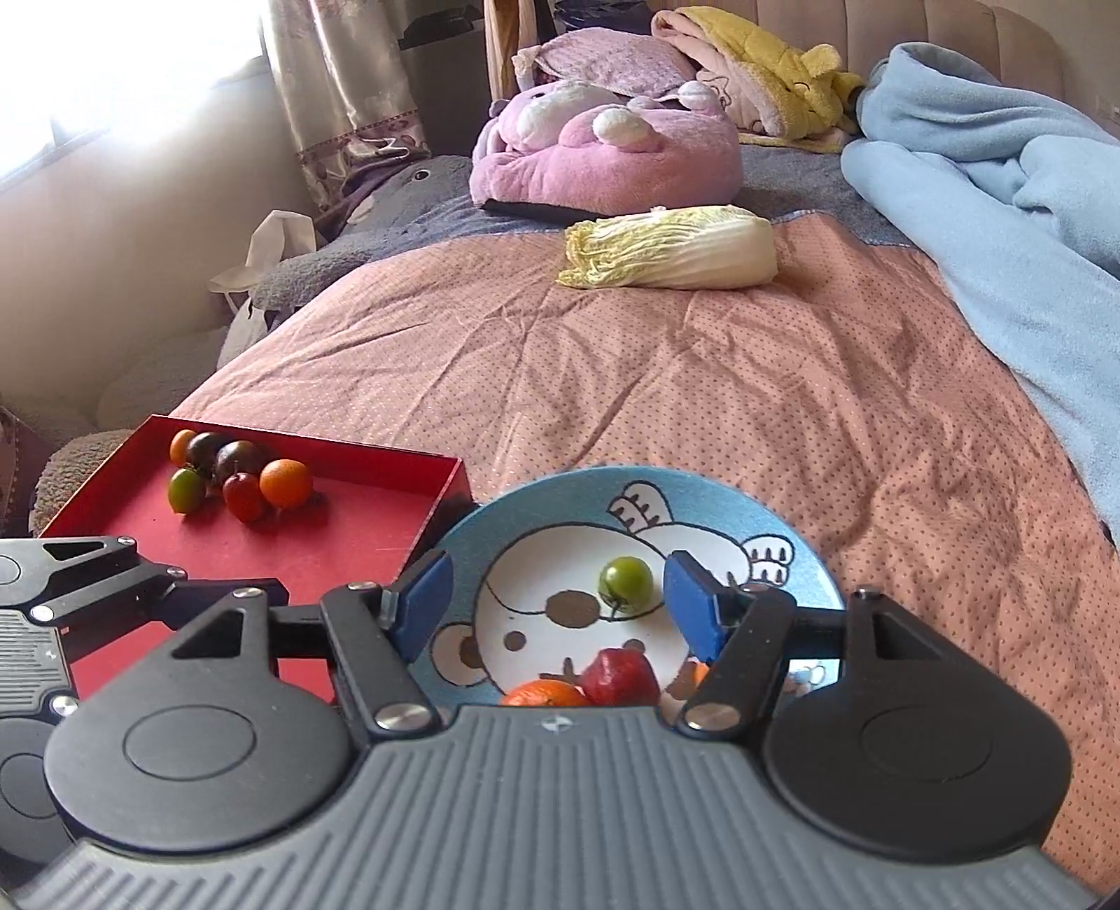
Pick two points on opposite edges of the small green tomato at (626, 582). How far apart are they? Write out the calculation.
Physical size ≈ 2.6 cm
Edges: (626, 556), (626, 612)
Size in pixels = 612 − 556 = 56 px
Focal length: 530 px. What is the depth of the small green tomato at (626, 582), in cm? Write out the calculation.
Distance from the camera = focal length × physical size ÷ size in pixels = 530 × 2.6 ÷ 56 = 24.6 cm
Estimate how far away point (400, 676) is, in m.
0.063
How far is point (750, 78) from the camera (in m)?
0.868
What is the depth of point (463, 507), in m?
0.287
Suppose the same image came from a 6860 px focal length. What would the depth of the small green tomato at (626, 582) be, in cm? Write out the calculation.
Distance from the camera = focal length × physical size ÷ size in pixels = 6860 × 2.6 ÷ 56 = 318.5 cm
